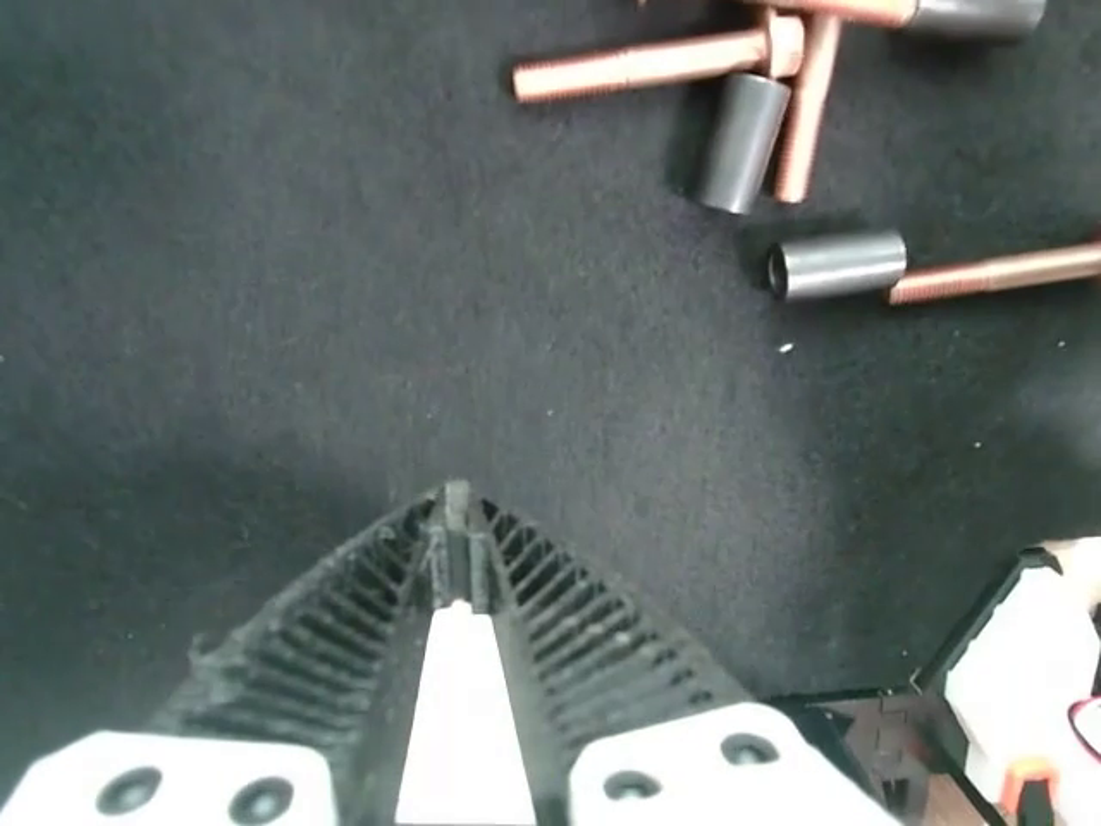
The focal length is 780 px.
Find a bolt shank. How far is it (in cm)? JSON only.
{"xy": [807, 104], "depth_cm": 21.4}
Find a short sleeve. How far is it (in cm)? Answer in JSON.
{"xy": [744, 141], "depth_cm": 21.3}
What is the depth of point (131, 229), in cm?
22.5
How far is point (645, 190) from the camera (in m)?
0.224
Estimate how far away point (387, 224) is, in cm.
22.5
